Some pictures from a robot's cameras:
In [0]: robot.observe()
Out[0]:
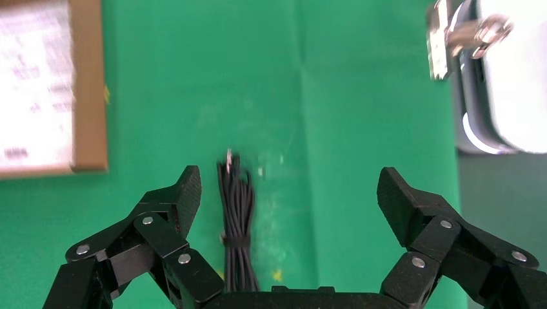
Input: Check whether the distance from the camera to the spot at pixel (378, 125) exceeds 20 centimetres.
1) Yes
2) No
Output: 1) Yes
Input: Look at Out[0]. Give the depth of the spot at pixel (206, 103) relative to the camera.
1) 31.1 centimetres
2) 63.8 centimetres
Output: 1) 31.1 centimetres
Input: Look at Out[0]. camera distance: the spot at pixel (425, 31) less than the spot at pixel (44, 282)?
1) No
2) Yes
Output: 2) Yes
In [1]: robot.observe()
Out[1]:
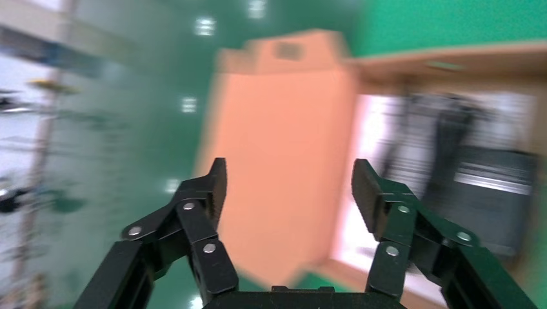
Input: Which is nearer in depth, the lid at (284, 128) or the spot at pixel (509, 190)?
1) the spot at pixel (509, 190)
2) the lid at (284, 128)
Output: 1) the spot at pixel (509, 190)
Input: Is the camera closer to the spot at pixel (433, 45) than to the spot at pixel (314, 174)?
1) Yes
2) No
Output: 1) Yes
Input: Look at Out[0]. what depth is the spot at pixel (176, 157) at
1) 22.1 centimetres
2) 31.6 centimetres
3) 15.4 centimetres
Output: 2) 31.6 centimetres
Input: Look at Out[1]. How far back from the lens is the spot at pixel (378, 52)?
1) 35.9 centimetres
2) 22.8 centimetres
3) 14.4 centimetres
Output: 1) 35.9 centimetres
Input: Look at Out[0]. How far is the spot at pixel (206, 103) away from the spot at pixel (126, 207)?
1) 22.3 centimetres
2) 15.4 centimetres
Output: 2) 15.4 centimetres
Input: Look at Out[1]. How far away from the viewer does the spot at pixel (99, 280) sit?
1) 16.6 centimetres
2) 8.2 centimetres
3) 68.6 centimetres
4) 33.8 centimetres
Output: 2) 8.2 centimetres
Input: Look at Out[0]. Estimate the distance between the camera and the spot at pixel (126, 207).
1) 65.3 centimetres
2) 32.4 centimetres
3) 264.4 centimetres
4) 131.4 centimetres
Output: 2) 32.4 centimetres
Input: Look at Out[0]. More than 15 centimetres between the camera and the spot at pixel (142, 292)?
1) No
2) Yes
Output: 2) Yes
